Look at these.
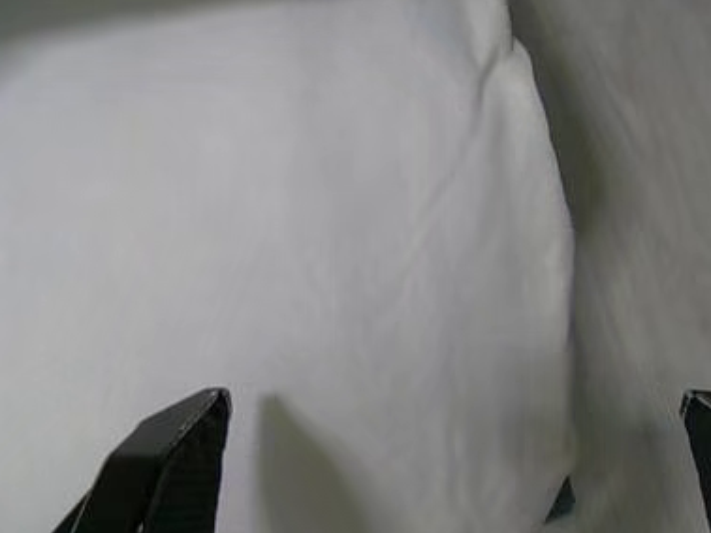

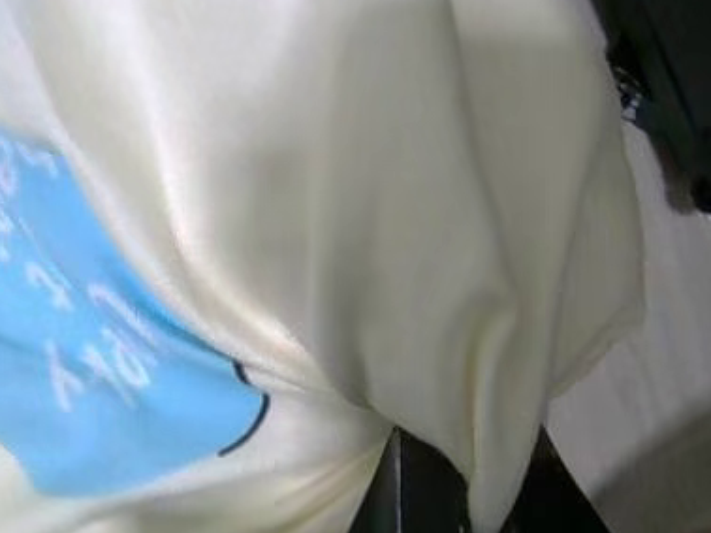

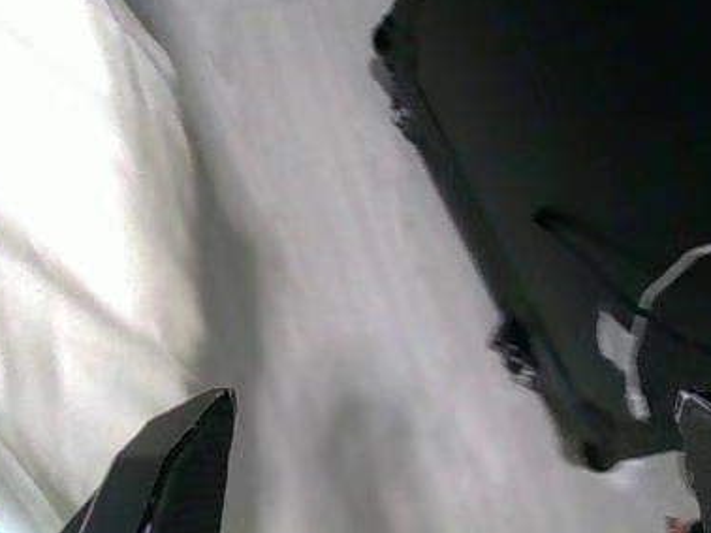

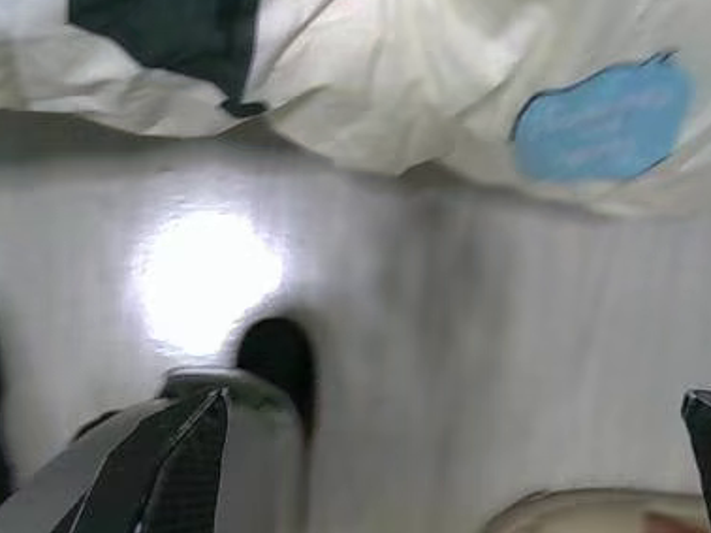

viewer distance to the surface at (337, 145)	373 mm
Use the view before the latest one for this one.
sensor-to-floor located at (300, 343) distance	770 mm
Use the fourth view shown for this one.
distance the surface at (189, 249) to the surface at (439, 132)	335 mm
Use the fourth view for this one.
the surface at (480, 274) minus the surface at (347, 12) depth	345 mm
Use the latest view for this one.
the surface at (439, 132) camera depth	355 mm
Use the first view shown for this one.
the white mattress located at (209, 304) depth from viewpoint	136 mm
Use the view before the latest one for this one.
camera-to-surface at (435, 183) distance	870 mm
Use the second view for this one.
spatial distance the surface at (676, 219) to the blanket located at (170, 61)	760 mm
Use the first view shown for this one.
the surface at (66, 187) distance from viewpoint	142 mm
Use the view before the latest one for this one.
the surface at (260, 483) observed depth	694 mm
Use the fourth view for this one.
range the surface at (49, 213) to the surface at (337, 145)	343 mm
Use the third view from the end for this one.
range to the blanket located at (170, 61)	97 mm
